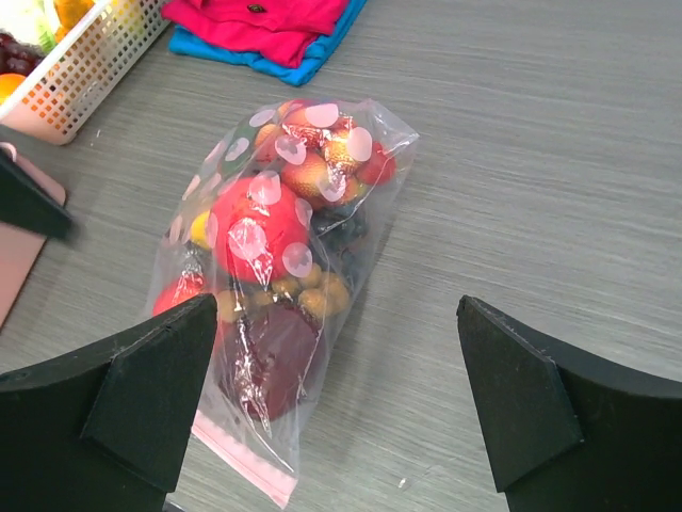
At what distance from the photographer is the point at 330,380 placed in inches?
15.05

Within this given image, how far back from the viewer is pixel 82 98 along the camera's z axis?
0.526m

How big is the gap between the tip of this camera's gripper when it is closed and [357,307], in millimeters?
254

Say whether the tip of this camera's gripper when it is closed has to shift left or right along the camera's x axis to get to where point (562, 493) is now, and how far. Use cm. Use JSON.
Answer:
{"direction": "right", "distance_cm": 4.6}

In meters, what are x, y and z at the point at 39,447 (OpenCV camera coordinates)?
(-0.047, 0.030, 0.064)

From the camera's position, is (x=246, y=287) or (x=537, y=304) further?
(x=537, y=304)

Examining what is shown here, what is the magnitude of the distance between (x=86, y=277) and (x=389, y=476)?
15.25 inches

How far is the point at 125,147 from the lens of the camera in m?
0.529

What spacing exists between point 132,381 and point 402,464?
310 mm

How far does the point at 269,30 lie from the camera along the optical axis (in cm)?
51.3

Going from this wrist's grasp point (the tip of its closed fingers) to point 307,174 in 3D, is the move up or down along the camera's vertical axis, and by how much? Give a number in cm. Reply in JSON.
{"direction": "up", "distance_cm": 7.9}

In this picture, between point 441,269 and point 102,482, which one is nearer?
point 102,482

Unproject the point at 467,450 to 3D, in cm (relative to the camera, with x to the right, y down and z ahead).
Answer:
(10.3, 16.1, 34.1)

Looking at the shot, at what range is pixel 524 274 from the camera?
381 mm

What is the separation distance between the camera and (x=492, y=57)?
470 mm

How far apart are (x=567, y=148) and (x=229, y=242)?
34.3cm

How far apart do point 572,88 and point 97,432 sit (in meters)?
0.508

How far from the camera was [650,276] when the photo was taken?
359 millimetres

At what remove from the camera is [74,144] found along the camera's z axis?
21.59 inches

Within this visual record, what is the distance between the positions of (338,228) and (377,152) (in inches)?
2.73

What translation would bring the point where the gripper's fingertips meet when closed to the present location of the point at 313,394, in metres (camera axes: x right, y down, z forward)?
(-0.018, 0.083, 0.155)

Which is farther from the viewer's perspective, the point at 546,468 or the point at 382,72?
the point at 382,72

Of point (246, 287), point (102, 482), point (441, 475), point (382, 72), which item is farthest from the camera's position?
point (382, 72)

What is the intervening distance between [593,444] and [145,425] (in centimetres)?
9.3

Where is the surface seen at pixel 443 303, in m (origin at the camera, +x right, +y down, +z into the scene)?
(0.094, 0.044, 0.386)

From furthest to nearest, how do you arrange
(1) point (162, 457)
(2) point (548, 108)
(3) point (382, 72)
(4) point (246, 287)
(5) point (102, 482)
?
(3) point (382, 72) > (2) point (548, 108) > (4) point (246, 287) > (1) point (162, 457) > (5) point (102, 482)

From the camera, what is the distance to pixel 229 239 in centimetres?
29.2
